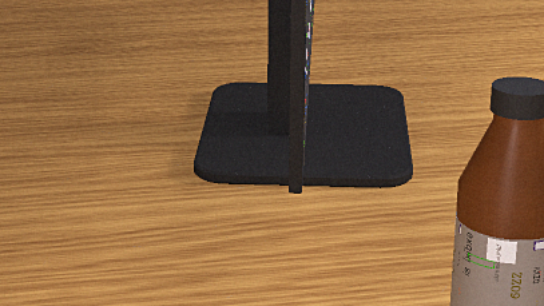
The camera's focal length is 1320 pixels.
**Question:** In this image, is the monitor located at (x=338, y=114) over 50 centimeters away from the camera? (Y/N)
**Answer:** Y

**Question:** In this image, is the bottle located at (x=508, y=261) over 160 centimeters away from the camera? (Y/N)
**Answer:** N

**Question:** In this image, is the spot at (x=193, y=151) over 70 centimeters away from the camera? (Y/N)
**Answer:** Y

